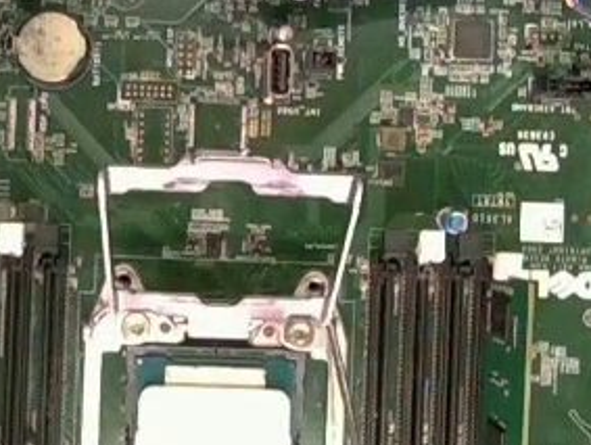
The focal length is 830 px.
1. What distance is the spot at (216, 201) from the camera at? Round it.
About 0.24 m from the camera.
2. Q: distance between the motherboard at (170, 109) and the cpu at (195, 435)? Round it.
Approximately 0.09 m.
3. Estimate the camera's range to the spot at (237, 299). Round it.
0.24 m from the camera.
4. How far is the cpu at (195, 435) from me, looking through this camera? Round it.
The cpu at (195, 435) sits about 0.24 m away.
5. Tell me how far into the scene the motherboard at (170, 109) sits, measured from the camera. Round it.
Close to 0.24 m.
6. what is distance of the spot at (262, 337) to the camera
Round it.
The spot at (262, 337) sits about 0.24 m away.
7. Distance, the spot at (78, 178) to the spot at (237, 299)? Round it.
The distance is about 0.06 m.
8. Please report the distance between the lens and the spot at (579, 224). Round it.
0.26 m or so.
